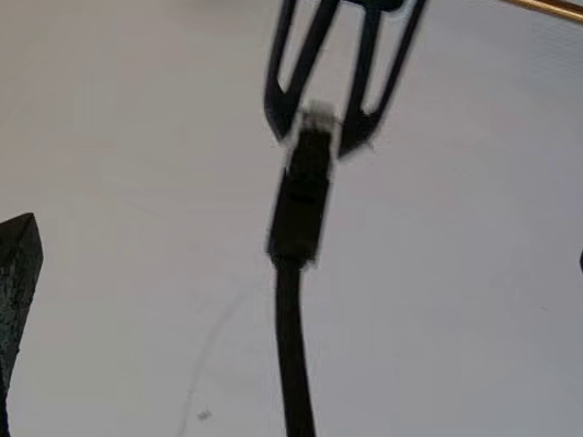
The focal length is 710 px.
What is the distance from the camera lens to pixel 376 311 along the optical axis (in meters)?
0.427

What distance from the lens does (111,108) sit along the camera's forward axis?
452 mm

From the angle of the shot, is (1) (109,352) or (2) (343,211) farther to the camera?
(2) (343,211)

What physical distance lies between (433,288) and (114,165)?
20.9 cm

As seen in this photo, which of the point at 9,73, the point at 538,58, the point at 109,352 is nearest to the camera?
the point at 109,352

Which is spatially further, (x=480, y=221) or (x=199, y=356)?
(x=480, y=221)

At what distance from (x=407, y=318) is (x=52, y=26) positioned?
0.303 metres

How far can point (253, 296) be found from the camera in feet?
1.299

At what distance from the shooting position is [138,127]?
0.448m

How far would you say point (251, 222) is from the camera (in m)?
0.428

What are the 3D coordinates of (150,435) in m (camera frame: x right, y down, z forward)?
(-0.070, 0.108, 0.342)

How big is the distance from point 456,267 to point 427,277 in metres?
0.022

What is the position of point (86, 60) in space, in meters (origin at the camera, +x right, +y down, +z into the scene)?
(-0.137, -0.103, 0.470)

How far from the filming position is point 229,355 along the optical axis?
37.4cm

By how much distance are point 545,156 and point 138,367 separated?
1.109 ft

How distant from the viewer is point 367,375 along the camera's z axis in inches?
15.82

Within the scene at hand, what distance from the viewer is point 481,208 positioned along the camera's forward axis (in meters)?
0.491

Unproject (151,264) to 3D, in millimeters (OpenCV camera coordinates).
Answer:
(-80, 26, 396)

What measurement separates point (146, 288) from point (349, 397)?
0.128 m

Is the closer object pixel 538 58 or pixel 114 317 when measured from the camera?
pixel 114 317

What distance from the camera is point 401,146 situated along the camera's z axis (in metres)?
0.513

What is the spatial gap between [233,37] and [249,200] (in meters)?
0.141

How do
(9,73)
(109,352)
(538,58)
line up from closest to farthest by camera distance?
(109,352) → (9,73) → (538,58)
